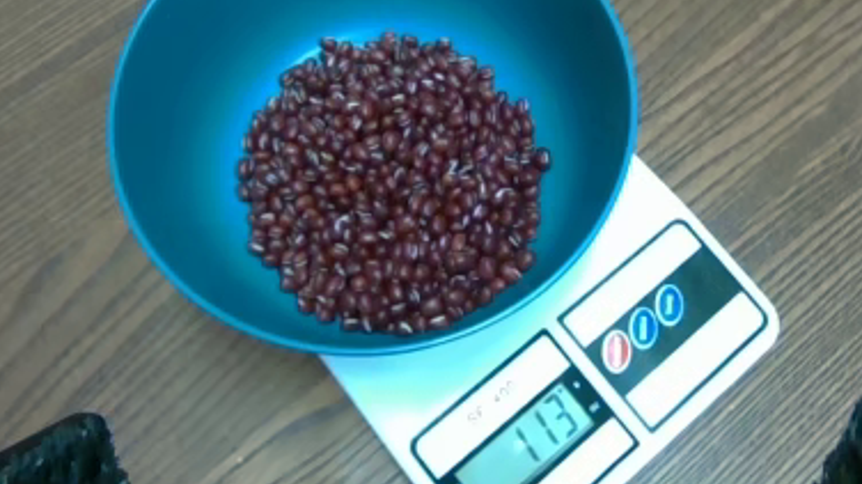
[INFO] the single teal bowl at [186, 56] forward separation from the jaw tips along the approach axis: 18.6 centimetres
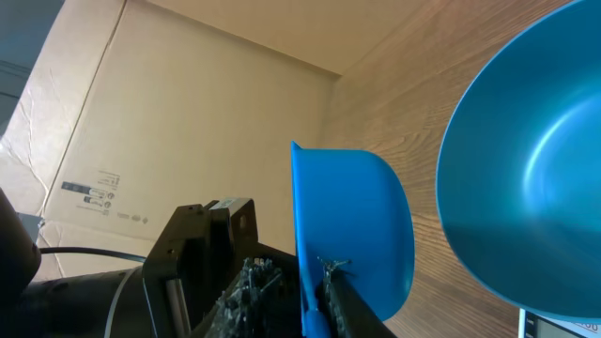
[INFO] the small bright blue plastic scoop at [362, 225] forward separation from the jaw tips along the approach axis: 2.1 centimetres
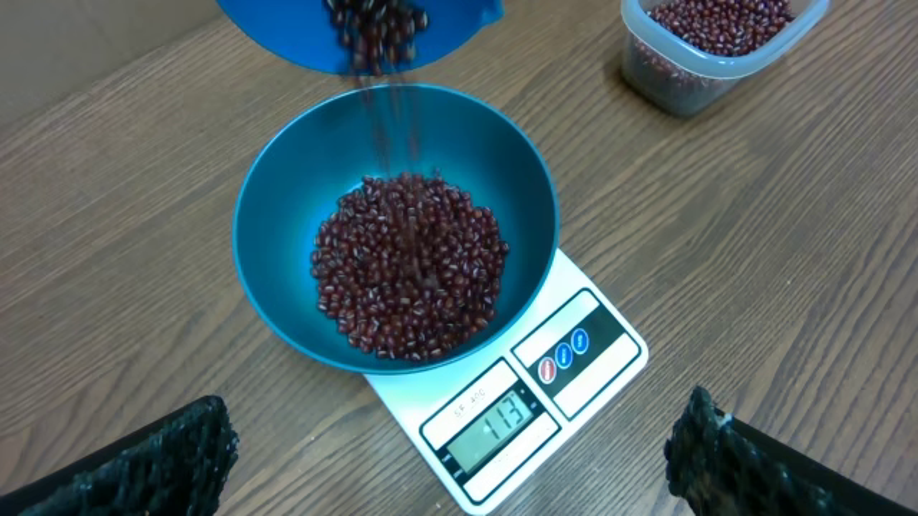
[INFO] the flat white square scale at [575, 357] forward separation from the jaw tips along the approach axis: 16.5 centimetres
